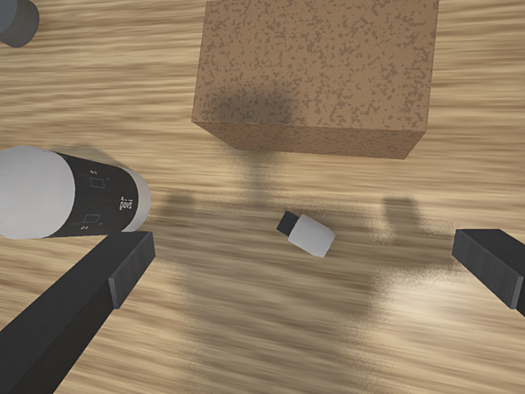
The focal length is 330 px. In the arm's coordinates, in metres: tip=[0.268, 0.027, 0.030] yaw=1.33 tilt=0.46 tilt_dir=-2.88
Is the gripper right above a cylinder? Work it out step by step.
Cylinder: pixel (17, 22)
Where the gripper would land: (322, 234)
Error right in the image ≈ -0.246 m
Error up in the image ≈ 0.177 m
Image right, in the arm's axes = (cos(yaw), sin(yaw)) = (cos(1.33), sin(1.33)) = (0.238, 0.971)
Image up, in the arm's axes = (-sin(yaw), cos(yaw)) = (-0.971, 0.238)
Move = error right × image right + error up × image up = -0.246 × (0.238, 0.971) + 0.177 × (-0.971, 0.238) = (-0.230, -0.197) m
Goal = tip + move = (0.268, 0.027) + (-0.230, -0.197) = (0.038, -0.170) m
Length of the move = √((-0.230)² + (-0.197)²) = 0.303 m
Lined up (within 0.02 m)? 0.303 ≥ 0.02, so no
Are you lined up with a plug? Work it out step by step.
Plug: pixel (306, 233)
Where the gripper would land: (322, 234)
Error right in the image ≈ -0.010 m
Error up in the image ≈ 0.001 m
Image right, in the arm's axes = (cos(yaw), sin(yaw)) = (cos(1.33), sin(1.33)) = (0.238, 0.971)
Image up, in the arm's axes = (-sin(yaw), cos(yaw)) = (-0.971, 0.238)
Move = error right × image right + error up × image up = -0.010 × (0.238, 0.971) + 0.001 × (-0.971, 0.238) = (-0.003, -0.009) m
Goal = tip + move = (0.268, 0.027) + (-0.003, -0.009) = (0.265, 0.018) m
Length of the move = √((-0.003)² + (-0.009)²) = 0.009 m
Lined up (within 0.02 m)? 0.009 < 0.02, so yes
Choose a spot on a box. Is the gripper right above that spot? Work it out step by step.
Box: pixel (317, 75)
Where the gripper would land: (322, 234)
Error right in the image ≈ 0.004 m
Error up in the image ≈ 0.075 m
Image right, in the arm's axes = (cos(yaw), sin(yaw)) = (cos(1.33), sin(1.33)) = (0.238, 0.971)
Image up, in the arm's axes = (-sin(yaw), cos(yaw)) = (-0.971, 0.238)
Move = error right × image right + error up × image up = 0.004 × (0.238, 0.971) + 0.075 × (-0.971, 0.238) = (-0.072, 0.022) m
Goal = tip + move = (0.268, 0.027) + (-0.072, 0.022) = (0.196, 0.049) m
Length of the move = √((-0.072)² + 0.022²) = 0.075 m
Lined up (within 0.02 m)? 0.075 ≥ 0.02, so no
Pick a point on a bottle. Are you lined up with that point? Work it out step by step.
Bottle: pixel (67, 195)
Where the gripper would land: (322, 234)
Error right in the image ≈ -0.128 m
Error up in the image ≈ 0.023 m
Image right, in the arm's axes = (cos(yaw), sin(yaw)) = (cos(1.33), sin(1.33)) = (0.238, 0.971)
Image up, in the arm's axes = (-sin(yaw), cos(yaw)) = (-0.971, 0.238)
Move = error right × image right + error up × image up = -0.128 × (0.238, 0.971) + 0.023 × (-0.971, 0.238) = (-0.053, -0.119) m
Goal = tip + move = (0.268, 0.027) + (-0.053, -0.119) = (0.215, -0.092) m
Length of the move = √((-0.053)² + (-0.119)²) = 0.130 m
Lined up (within 0.02 m)? 0.130 ≥ 0.02, so no
